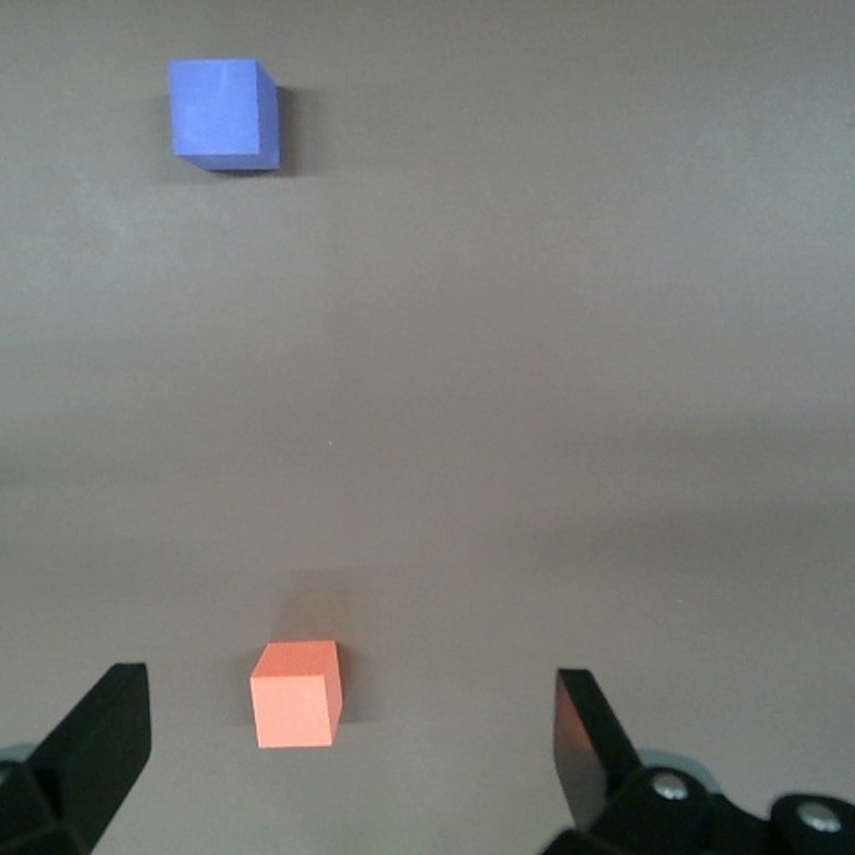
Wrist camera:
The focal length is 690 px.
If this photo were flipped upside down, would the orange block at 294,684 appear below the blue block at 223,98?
no

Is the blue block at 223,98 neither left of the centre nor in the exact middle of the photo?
no

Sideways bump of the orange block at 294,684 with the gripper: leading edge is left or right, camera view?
left

